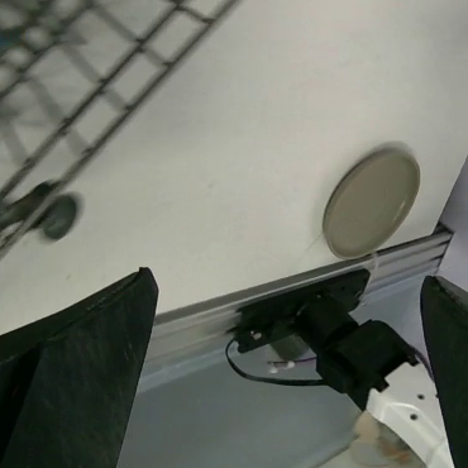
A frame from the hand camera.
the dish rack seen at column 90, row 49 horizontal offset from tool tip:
12.9 cm to the left
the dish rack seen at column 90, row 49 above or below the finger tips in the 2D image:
above
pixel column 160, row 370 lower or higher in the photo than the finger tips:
lower
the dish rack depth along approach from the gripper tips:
19.1 cm
